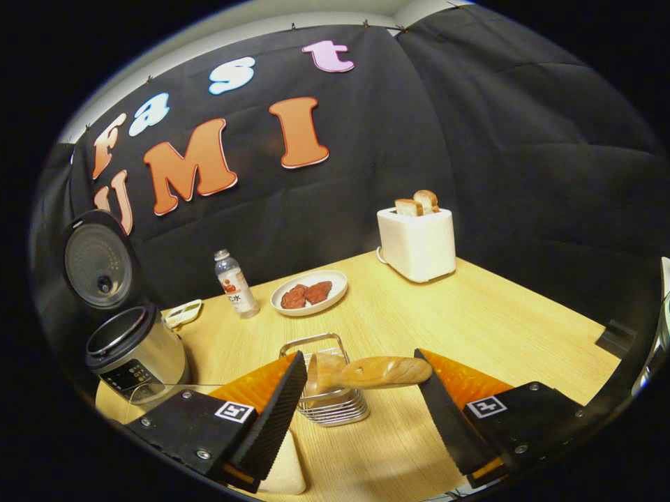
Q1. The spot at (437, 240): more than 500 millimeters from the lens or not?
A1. No

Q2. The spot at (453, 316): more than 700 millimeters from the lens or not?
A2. No

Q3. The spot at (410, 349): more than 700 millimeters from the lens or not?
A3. No

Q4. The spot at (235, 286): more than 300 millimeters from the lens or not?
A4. Yes

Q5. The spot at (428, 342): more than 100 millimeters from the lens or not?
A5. Yes

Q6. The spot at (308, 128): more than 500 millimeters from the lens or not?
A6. Yes

